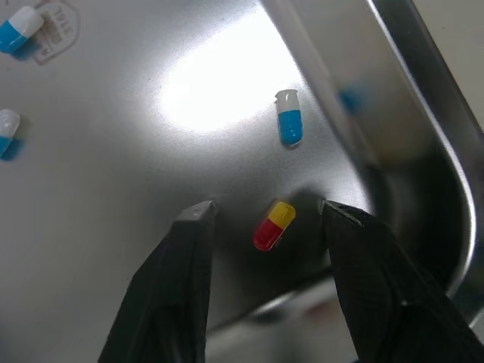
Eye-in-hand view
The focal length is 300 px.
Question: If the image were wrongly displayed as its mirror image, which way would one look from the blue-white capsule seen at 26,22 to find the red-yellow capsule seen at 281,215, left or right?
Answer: Left.

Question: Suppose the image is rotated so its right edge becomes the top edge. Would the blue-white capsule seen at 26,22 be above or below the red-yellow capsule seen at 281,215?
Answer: Below.

